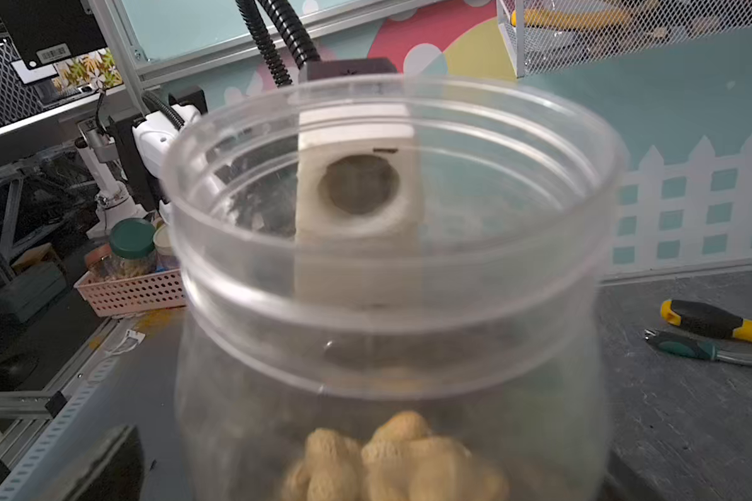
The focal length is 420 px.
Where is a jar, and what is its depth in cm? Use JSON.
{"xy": [133, 250], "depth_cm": 77.9}
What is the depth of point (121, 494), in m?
0.090
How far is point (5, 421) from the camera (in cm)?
71.2
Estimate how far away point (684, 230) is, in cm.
63.3
